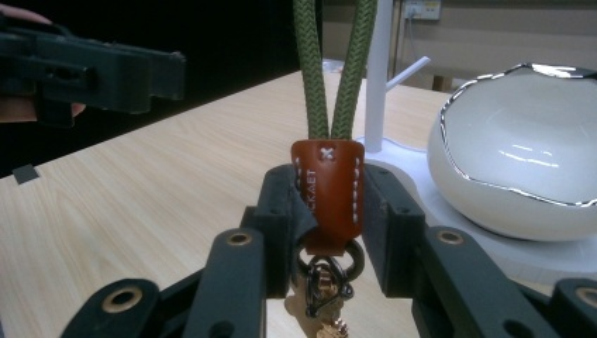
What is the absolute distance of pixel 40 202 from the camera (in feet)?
1.074

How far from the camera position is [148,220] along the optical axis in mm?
292

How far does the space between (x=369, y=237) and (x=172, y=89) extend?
0.140m

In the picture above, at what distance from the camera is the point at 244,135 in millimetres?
431

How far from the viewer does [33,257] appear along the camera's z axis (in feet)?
0.856

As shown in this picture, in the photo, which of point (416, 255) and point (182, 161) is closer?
point (416, 255)

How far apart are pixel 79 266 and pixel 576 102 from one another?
1.322 ft

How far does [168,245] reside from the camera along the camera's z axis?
263 mm

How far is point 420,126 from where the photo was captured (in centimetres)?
42.0

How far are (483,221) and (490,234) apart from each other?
0.028 meters

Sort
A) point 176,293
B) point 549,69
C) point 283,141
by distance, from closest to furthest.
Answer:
point 176,293 → point 549,69 → point 283,141

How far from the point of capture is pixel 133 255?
10.07 inches

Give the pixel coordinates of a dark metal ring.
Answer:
[324,272]

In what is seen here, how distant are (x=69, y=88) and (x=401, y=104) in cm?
45.2

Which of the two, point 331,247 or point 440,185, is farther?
point 440,185

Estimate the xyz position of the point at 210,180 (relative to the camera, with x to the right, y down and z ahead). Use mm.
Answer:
(-97, 14, 342)

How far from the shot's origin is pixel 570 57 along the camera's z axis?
1272 mm

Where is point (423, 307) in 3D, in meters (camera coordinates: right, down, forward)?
(0.028, 0.031, 0.068)
